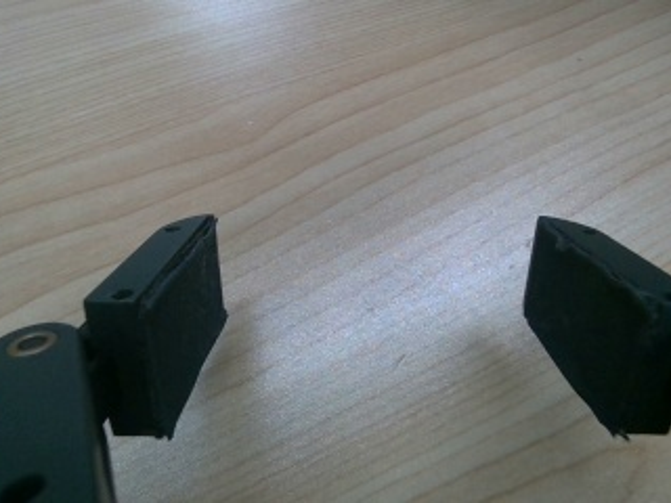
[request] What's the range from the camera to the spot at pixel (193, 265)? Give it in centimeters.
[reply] 8.6
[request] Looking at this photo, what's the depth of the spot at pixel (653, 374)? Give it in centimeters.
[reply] 6.9
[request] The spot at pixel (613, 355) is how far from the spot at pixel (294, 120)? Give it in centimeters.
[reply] 11.2
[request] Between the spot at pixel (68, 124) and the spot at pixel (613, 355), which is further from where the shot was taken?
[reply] spot at pixel (68, 124)
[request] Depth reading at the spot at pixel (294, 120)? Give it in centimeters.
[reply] 14.8
